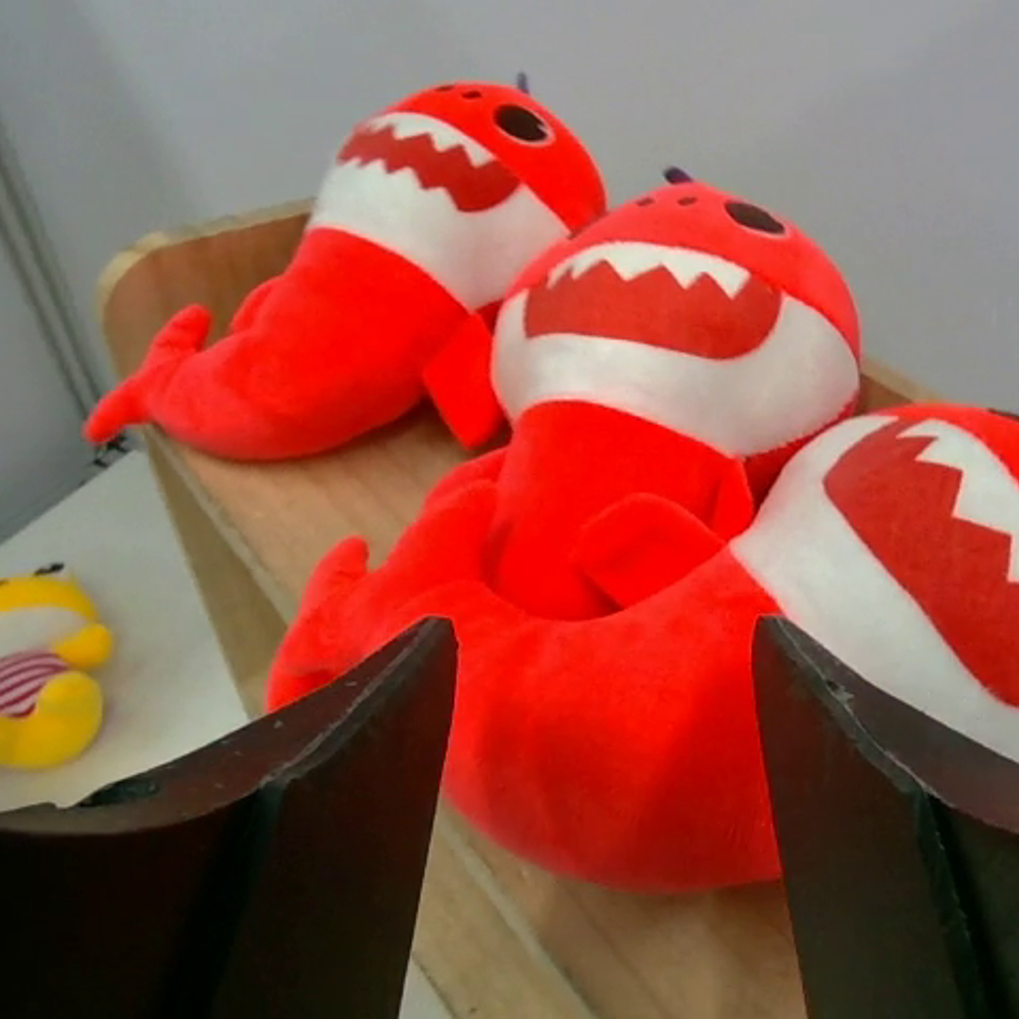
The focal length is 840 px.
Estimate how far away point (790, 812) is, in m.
0.115
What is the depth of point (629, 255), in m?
0.239
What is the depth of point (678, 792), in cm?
16.4
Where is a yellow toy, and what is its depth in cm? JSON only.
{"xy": [26, 637], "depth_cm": 67.3}
